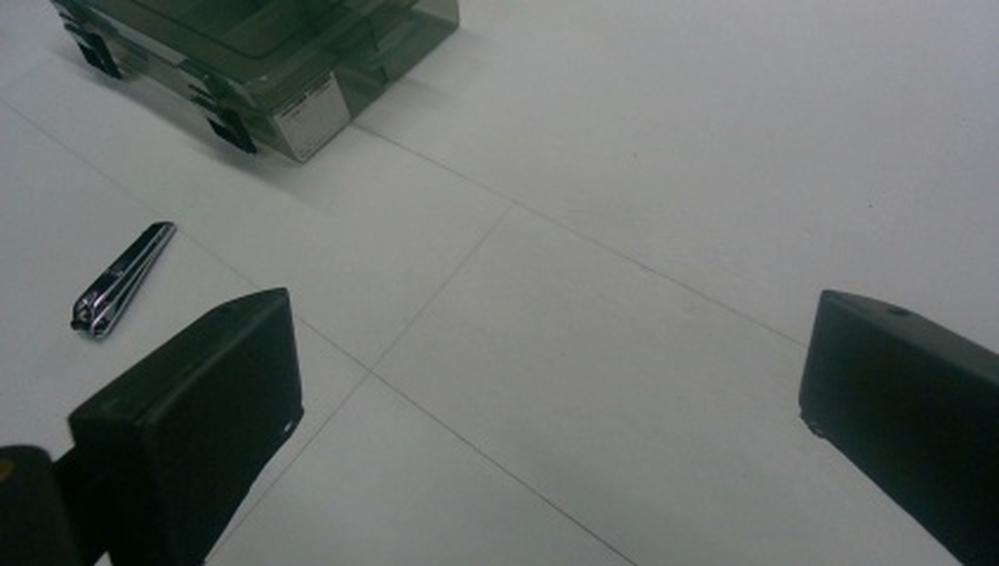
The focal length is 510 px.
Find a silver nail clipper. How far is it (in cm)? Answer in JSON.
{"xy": [97, 307], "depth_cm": 20.0}
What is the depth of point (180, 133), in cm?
26.6
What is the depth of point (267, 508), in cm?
16.8
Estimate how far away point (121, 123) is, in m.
0.275
